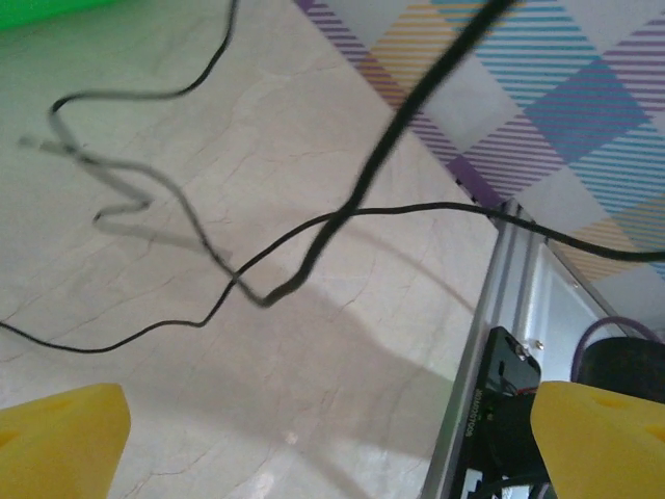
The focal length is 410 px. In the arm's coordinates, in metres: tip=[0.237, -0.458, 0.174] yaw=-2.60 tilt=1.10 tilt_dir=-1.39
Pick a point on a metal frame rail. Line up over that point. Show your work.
Metal frame rail: at (504, 313)
Going straight down, the gripper lands at: (156, 451)
Error right in the image ≈ 0.320 m
Error up in the image ≈ 0.139 m
Image right, in the arm's axes = (cos(yaw), sin(yaw)) = (cos(-2.60), sin(-2.60)) = (-0.857, -0.516)
Image up, in the arm's axes = (-sin(yaw), cos(yaw)) = (0.516, -0.857)
Move = error right × image right + error up × image up = 0.320 × (-0.857, -0.516) + 0.139 × (0.516, -0.857) = (-0.203, -0.284) m
New position = tip + move = (0.237, -0.458) + (-0.203, -0.284) = (0.034, -0.742) m
Distance to move = √((-0.203)² + (-0.284)²) = 0.349 m
Lined up already (within 0.02 m)? 0.349 ≥ 0.02, so no
